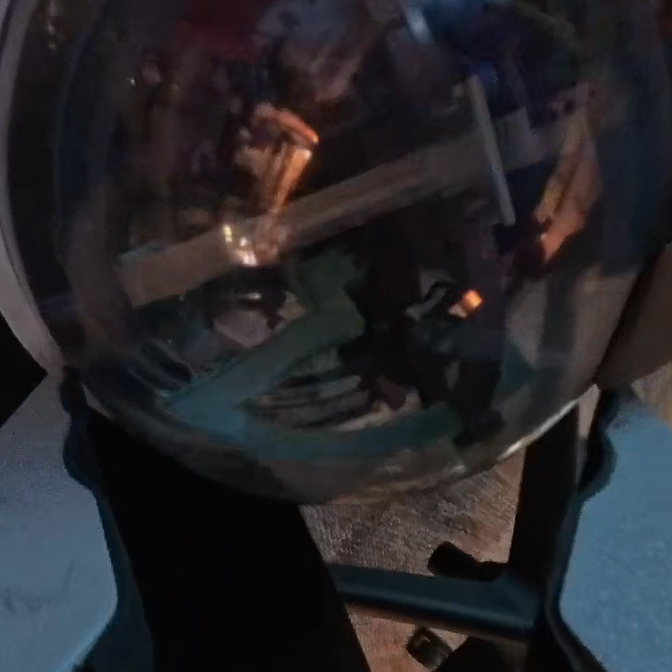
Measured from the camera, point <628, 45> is 3.9in away.
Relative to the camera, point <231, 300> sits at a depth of 3.7in.
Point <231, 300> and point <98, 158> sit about 1.2in from each other.
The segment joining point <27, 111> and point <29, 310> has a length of 1.3in.
